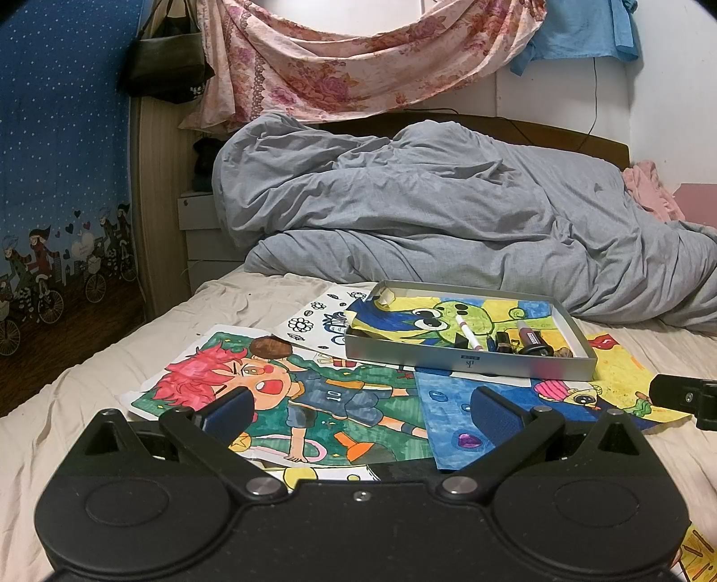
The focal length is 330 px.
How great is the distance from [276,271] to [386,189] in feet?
1.07

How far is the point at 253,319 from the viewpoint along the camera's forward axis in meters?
0.56

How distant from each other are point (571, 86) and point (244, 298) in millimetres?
1597

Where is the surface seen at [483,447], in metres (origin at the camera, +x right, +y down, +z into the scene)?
(0.116, 0.134, 0.291)

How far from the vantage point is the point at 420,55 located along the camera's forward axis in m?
1.00

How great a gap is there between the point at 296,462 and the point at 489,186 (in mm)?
684

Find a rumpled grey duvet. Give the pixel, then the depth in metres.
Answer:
(448, 224), 0.661 metres

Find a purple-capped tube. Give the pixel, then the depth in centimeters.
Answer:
[527,334], 46.0 centimeters

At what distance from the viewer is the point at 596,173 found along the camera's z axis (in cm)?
77.3

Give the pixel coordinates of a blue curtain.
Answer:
(54, 179)

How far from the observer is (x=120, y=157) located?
0.80 meters

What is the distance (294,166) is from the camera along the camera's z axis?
834mm

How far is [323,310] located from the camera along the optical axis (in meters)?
0.60

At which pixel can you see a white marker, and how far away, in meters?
[467, 332], 0.496 meters

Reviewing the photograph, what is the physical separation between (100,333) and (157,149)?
2.240ft

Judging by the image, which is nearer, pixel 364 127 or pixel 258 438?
pixel 258 438

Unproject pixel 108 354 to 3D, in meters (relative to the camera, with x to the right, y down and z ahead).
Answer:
(-0.397, 0.072, 0.406)

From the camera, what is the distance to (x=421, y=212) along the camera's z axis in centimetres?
68.2

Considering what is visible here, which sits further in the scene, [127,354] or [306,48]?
[306,48]

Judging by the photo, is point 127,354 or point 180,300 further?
point 180,300

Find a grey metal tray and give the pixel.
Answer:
(471, 361)

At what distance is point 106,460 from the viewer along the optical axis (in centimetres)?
5.2
